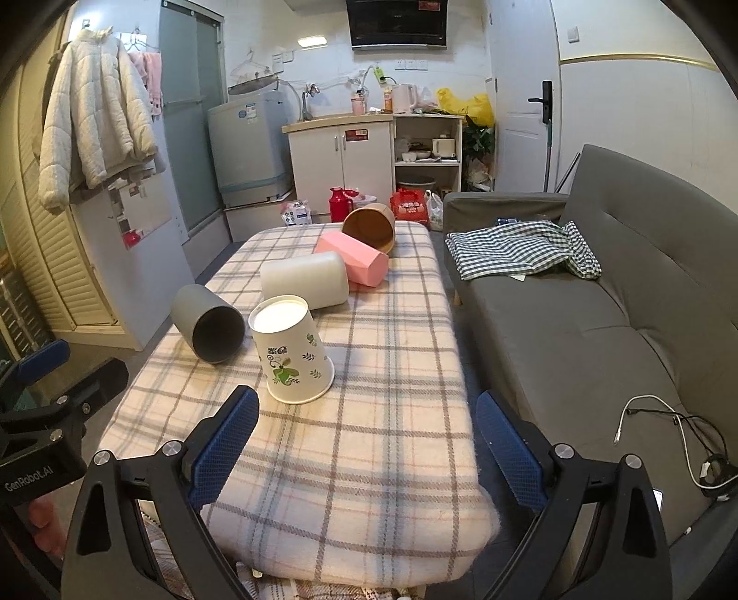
**Question:** i need the depth for the checked cloth @ column 521, row 249
Use a full sentence.
**Answer:** From the lens, the checked cloth @ column 521, row 249 is about 0.827m away.

**Question:** Distance of the point at column 223, row 113 relative to the point at column 379, row 163? Use a full sentence.
**Answer:** In the real scene, the point at column 379, row 163 and the point at column 223, row 113 are separated by 1.182m, point to point.

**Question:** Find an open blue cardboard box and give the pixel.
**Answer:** I can't answer that: there isn't an open blue cardboard box in the photo.

